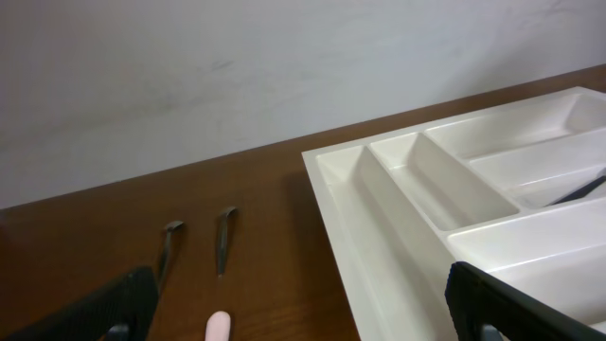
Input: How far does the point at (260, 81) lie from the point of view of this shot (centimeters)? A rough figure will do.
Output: 57 centimeters.
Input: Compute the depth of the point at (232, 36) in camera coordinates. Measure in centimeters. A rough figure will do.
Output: 53 centimeters.
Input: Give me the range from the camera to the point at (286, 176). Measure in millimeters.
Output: 498 millimeters.
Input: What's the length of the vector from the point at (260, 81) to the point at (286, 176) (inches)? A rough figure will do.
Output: 8 inches.
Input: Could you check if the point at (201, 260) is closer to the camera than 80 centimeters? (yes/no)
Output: Yes.
